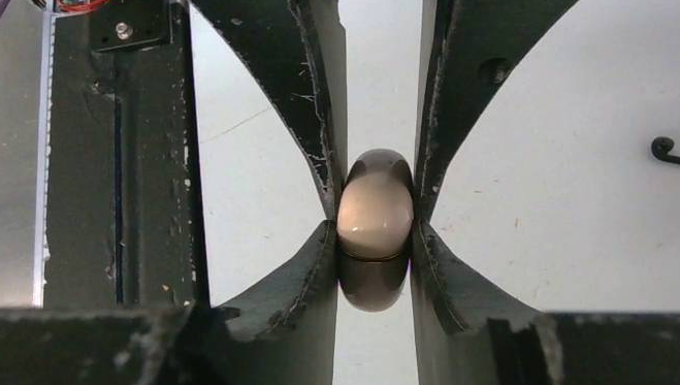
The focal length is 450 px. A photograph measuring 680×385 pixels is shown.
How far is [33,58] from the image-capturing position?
0.421m

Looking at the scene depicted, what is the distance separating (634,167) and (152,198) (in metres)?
0.386

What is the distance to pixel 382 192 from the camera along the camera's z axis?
13.0 centimetres

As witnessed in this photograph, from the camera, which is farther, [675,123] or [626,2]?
[626,2]

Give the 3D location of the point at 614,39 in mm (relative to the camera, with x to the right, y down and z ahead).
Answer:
(235, -131, 356)

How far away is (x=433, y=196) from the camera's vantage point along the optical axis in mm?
134

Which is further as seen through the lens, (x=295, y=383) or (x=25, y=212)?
(x=25, y=212)

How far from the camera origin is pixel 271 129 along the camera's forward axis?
0.377 m

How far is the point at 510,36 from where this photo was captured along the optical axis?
8.0cm

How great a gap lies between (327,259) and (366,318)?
9.26 inches

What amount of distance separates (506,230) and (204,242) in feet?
0.773

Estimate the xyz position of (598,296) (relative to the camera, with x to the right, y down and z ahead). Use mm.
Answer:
(190, 77, 312)

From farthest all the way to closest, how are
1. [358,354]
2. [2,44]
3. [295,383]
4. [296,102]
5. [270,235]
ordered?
1. [2,44]
2. [270,235]
3. [358,354]
4. [296,102]
5. [295,383]

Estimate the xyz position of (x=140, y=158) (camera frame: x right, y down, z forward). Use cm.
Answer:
(-16.4, -2.9, 38.2)

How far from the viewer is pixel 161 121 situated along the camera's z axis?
15.30 inches

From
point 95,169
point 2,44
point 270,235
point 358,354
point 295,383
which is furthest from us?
point 2,44

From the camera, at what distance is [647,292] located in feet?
1.010

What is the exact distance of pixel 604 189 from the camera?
1.079ft

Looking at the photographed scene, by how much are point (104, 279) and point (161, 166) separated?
3.81 inches

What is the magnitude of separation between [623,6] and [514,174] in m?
0.186

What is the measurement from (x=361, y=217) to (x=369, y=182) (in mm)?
12

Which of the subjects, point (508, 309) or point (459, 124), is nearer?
point (508, 309)

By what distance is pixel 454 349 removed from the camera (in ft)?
0.203
